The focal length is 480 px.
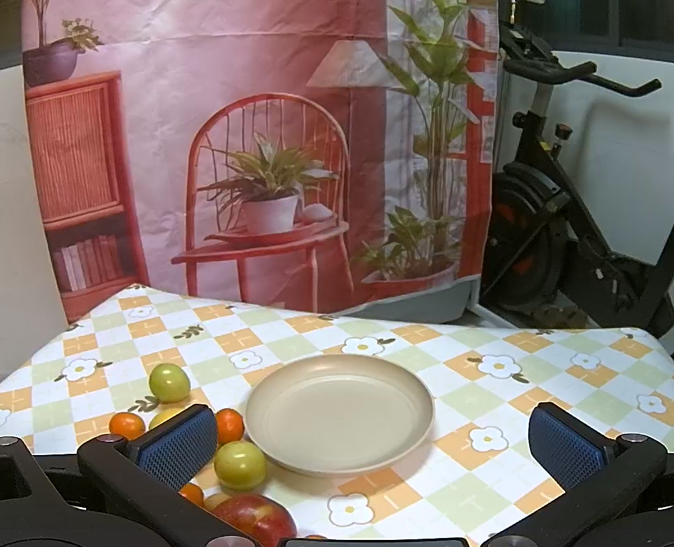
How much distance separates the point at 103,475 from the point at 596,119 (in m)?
1.723

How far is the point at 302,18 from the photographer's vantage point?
1002mm

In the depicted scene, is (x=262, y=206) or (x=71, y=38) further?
(x=262, y=206)

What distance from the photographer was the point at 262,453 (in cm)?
41.1

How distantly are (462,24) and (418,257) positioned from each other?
27.58 inches

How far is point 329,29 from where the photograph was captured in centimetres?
104.4

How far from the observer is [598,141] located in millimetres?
1425

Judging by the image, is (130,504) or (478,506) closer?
(130,504)

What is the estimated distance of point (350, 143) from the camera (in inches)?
46.47

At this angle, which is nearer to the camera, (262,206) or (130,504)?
(130,504)

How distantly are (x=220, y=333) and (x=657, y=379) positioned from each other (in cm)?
60.9

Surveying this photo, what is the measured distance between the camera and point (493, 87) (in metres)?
1.319

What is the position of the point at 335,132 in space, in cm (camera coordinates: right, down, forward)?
(-0.7, -34.8, 115.0)

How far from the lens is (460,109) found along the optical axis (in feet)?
4.253

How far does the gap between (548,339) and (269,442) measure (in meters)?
0.416

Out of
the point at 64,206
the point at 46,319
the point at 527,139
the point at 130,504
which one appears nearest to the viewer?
the point at 130,504

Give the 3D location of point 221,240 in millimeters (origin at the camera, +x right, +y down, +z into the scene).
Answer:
(-272, -78, 1109)

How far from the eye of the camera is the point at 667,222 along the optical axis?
1232 mm

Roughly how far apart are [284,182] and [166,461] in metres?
1.066

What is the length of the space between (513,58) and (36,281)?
1.476 metres

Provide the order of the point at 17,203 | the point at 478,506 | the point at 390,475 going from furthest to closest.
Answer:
the point at 17,203, the point at 390,475, the point at 478,506

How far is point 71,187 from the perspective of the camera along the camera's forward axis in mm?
889

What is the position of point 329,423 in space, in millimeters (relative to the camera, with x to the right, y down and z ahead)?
(-9, 157, 487)
